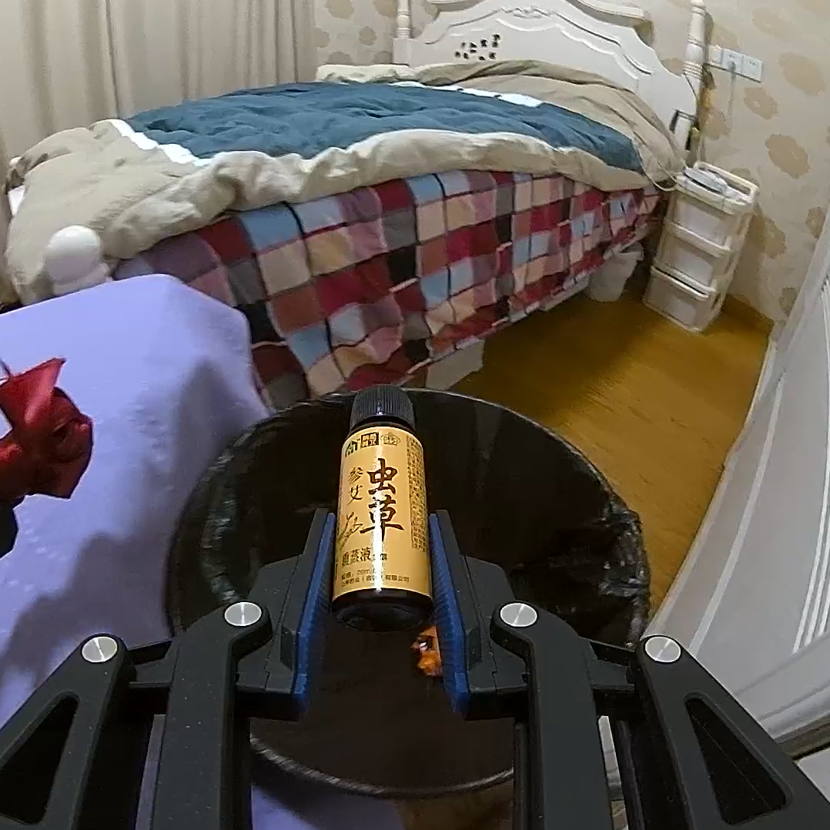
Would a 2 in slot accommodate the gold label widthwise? yes
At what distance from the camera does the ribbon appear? approx. 4.9 in
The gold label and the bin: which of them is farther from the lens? the bin
